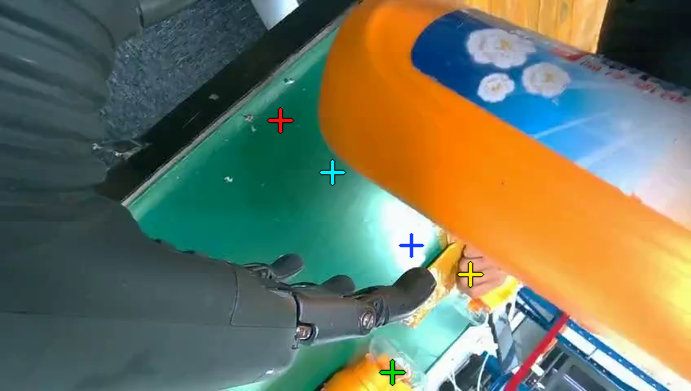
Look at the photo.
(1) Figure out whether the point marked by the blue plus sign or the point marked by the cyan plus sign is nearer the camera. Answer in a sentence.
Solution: Of the point marked by the cyan plus sign and the point marked by the blue plus sign, the shallower in depth is the point marked by the cyan plus sign.
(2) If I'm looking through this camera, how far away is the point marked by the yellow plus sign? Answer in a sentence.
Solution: Seen from the camera, the point marked by the yellow plus sign lies at a depth of 438 millimetres.
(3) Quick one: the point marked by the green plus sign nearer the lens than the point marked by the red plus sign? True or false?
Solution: false
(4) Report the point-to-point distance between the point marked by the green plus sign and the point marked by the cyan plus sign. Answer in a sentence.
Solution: Between the point marked by the green plus sign and the point marked by the cyan plus sign, the distance is 287 millimetres.
